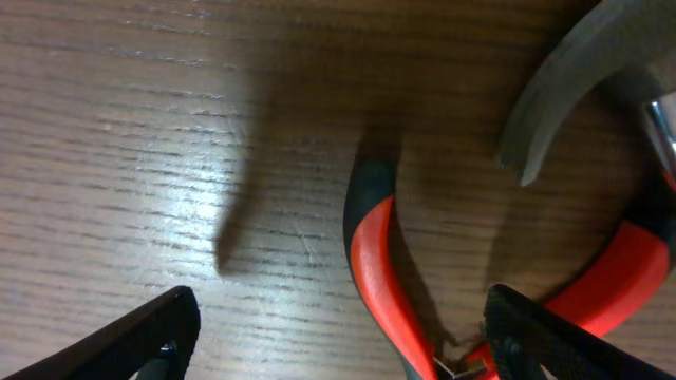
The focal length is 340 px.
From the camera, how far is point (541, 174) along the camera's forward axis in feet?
0.296

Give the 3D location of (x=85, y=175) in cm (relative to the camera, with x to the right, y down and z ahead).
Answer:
(-7.1, -0.4, 9.7)

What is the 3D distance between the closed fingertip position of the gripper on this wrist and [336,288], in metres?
0.013

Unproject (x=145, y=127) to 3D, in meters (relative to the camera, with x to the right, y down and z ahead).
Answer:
(-0.051, -0.016, 0.091)

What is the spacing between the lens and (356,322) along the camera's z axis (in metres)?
0.112

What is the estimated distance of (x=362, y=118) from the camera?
87 millimetres

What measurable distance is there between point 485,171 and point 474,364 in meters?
0.065

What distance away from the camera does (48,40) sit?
8.4 centimetres

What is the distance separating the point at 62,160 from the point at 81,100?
20 mm

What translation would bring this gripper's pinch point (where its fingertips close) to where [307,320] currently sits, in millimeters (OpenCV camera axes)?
(-9, 8, 17)

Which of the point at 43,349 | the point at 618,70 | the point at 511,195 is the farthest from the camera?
the point at 43,349

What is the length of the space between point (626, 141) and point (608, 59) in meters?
0.028

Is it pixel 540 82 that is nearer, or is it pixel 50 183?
pixel 540 82

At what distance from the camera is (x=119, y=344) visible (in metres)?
0.066

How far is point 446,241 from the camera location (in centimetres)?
9.9

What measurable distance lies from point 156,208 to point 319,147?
52mm

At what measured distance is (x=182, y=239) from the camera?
10.3 centimetres

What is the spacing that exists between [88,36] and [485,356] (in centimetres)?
14.5

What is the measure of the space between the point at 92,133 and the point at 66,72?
0.053ft

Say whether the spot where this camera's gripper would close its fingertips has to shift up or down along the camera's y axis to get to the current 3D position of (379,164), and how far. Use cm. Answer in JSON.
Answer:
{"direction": "up", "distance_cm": 4.1}

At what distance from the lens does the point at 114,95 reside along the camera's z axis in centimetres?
8.8

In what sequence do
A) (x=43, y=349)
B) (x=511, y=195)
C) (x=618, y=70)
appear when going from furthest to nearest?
(x=43, y=349)
(x=511, y=195)
(x=618, y=70)

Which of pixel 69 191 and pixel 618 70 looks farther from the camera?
pixel 69 191

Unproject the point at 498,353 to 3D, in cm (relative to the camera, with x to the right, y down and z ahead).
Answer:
(4.1, 4.1, 8.4)

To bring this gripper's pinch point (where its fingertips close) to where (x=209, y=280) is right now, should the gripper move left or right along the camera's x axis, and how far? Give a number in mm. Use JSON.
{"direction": "left", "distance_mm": 40}

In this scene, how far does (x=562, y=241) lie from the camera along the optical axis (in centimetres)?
9.7

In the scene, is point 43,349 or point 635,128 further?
point 43,349
